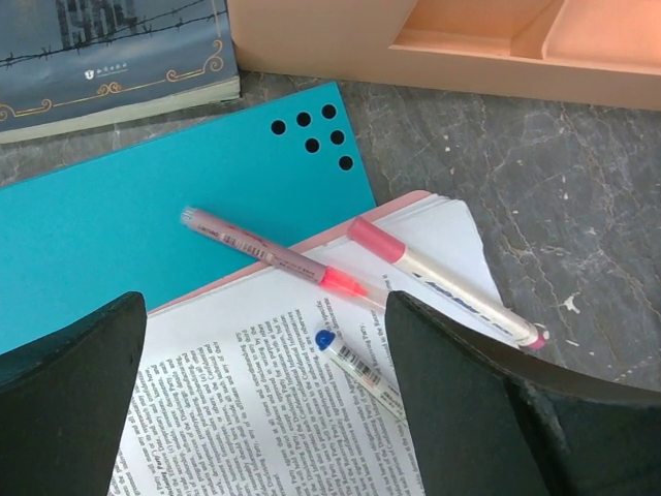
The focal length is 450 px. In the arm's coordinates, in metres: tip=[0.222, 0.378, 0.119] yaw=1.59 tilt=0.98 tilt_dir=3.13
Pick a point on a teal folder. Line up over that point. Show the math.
Teal folder: pixel (81, 237)
Going straight down, the gripper lands at: (257, 295)
Gap right in the image ≈ -0.094 m
Gap up in the image ≈ 0.031 m
Image right, in the arm's axes = (cos(yaw), sin(yaw)) = (cos(1.59), sin(1.59)) = (-0.019, 1.000)
Image up, in the arm's axes = (-sin(yaw), cos(yaw)) = (-1.000, -0.019)
Move = gap right × image right + gap up × image up = -0.094 × (-0.019, 1.000) + 0.031 × (-1.000, -0.019) = (-0.029, -0.095) m
Goal = tip + move = (0.222, 0.378) + (-0.029, -0.095) = (0.193, 0.283) m
Distance to move = √((-0.029)² + (-0.095)²) = 0.099 m
Already lined up (within 0.02 m)? 0.099 ≥ 0.02, so no
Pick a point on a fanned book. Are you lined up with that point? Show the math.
Fanned book: pixel (87, 64)
Going straight down, the gripper lands at: (257, 295)
Gap right in the image ≈ -0.095 m
Gap up in the image ≈ 0.127 m
Image right, in the arm's axes = (cos(yaw), sin(yaw)) = (cos(1.59), sin(1.59)) = (-0.019, 1.000)
Image up, in the arm's axes = (-sin(yaw), cos(yaw)) = (-1.000, -0.019)
Move = gap right × image right + gap up × image up = -0.095 × (-0.019, 1.000) + 0.127 × (-1.000, -0.019) = (-0.125, -0.097) m
Goal = tip + move = (0.222, 0.378) + (-0.125, -0.097) = (0.097, 0.281) m
Distance to move = √((-0.125)² + (-0.097)²) = 0.158 m
Lined up (within 0.02 m)? 0.158 ≥ 0.02, so no
